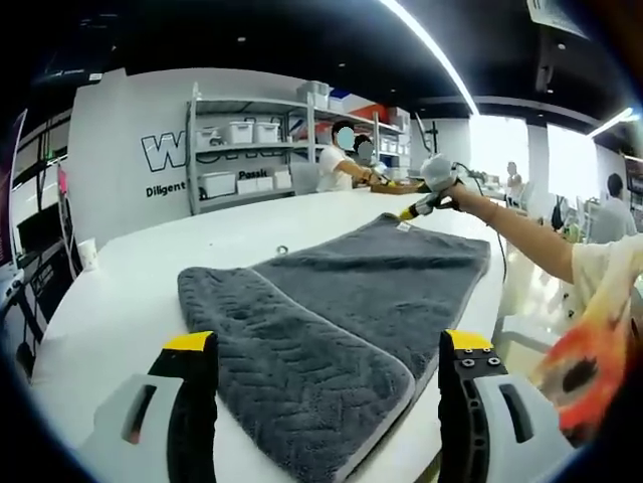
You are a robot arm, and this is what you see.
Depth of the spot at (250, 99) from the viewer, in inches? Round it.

Looks like 75 inches.

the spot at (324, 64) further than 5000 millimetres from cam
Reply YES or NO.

NO

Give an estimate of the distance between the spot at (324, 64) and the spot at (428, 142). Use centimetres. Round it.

It comes to 218 centimetres.

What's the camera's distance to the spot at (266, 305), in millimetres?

258 millimetres, roughly.

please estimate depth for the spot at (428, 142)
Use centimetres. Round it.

That's 180 centimetres.

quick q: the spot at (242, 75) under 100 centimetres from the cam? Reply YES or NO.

NO

